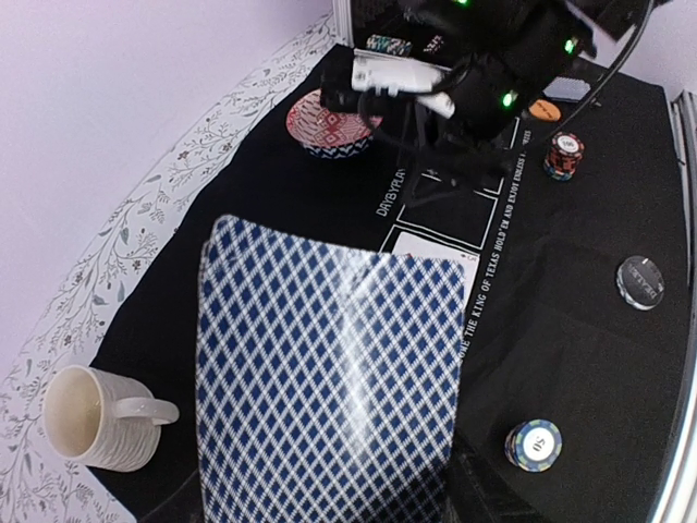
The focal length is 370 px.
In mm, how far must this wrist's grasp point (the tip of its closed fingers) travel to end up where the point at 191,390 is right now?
291

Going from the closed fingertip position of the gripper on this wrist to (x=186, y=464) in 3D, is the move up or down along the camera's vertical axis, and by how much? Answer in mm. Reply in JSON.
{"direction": "down", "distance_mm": 145}

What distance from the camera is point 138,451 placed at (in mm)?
278

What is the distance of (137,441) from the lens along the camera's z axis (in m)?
0.276

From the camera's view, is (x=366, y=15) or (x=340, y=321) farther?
(x=366, y=15)

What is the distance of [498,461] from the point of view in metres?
0.262

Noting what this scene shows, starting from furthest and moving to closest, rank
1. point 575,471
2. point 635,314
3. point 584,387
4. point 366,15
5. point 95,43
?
1. point 366,15
2. point 95,43
3. point 635,314
4. point 584,387
5. point 575,471

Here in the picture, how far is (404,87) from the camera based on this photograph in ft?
0.804

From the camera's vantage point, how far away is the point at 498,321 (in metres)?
0.322

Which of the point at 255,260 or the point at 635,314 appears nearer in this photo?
the point at 255,260

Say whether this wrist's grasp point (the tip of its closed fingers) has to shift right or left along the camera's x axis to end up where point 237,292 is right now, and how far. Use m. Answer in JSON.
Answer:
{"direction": "left", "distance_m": 0.020}

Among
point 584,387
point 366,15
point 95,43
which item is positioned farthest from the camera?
point 366,15

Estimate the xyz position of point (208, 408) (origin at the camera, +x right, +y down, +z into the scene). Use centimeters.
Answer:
(-2.5, 2.8, 6.1)

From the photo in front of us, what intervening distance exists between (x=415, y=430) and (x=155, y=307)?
1.264 feet

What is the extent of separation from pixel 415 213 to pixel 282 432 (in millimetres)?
350

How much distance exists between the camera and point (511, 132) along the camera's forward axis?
0.436 meters

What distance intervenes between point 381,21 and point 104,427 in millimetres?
683

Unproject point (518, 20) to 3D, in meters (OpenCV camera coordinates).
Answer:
(0.099, -0.135, 0.166)

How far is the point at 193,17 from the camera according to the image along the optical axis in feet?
1.460

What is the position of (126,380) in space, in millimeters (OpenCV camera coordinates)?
(-217, 123, 311)

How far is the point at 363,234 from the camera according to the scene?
1.275 feet

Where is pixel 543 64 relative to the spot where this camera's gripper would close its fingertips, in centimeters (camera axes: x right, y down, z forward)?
(12.4, -17.3, 9.6)

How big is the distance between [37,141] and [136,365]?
300mm

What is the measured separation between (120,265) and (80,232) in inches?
3.76

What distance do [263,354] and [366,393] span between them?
0.074 feet

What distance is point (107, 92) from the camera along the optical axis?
15.33 inches

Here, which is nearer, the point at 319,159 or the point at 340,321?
the point at 340,321
